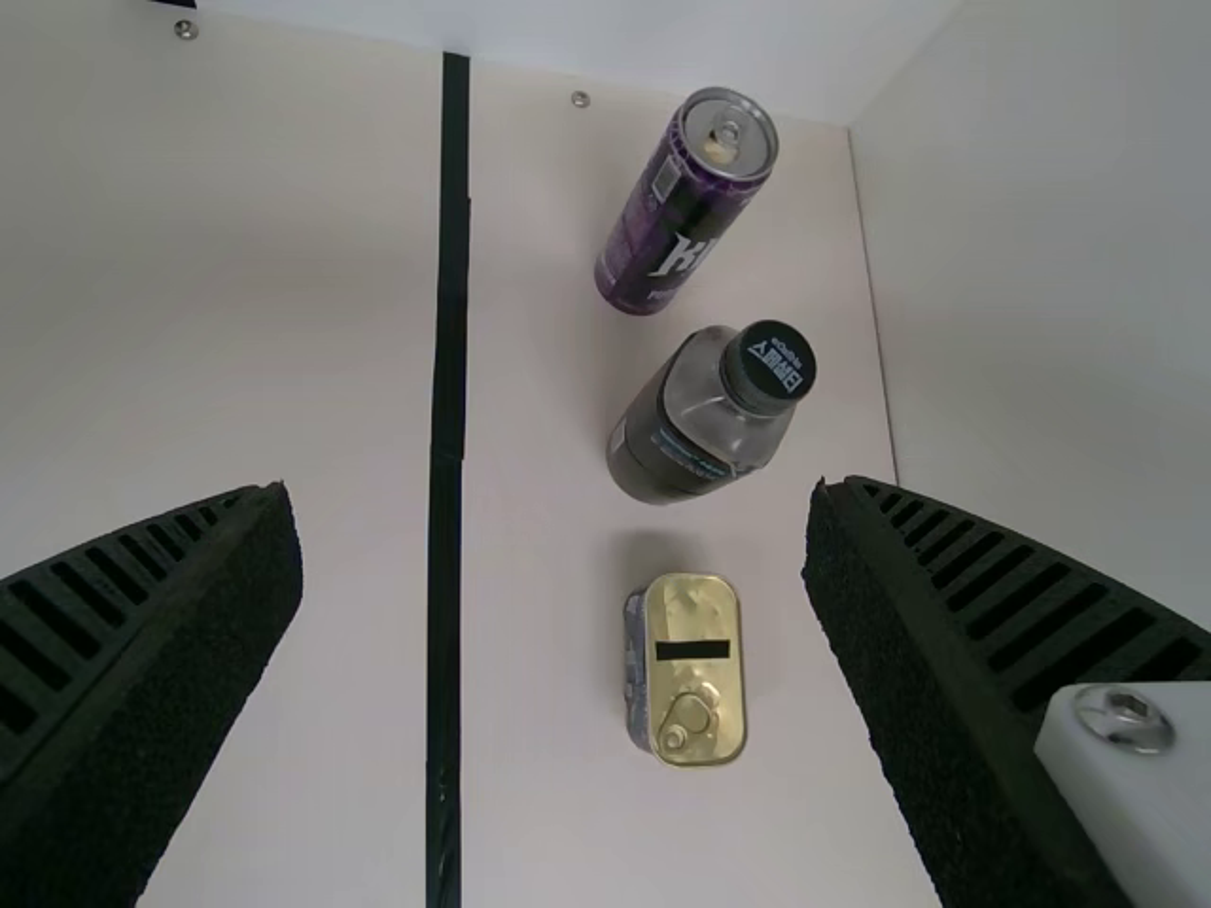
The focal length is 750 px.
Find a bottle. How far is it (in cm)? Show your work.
Location: (708, 420)
Edges: (661, 369), (769, 459)
Apparent size = sqrt((769 - 661)**2 + (459 - 369)**2) = 141 px
Actual size ~ 6.8 cm
Distance = focal length * actual size / apparent size = 750 * 6.8 / 141 = 36.2 cm
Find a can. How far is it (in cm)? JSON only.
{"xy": [712, 159], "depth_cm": 36.4}
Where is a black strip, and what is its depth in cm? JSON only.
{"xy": [447, 430], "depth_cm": 44.3}
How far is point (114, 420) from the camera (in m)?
0.393
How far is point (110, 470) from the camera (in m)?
0.387
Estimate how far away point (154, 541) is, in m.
0.088
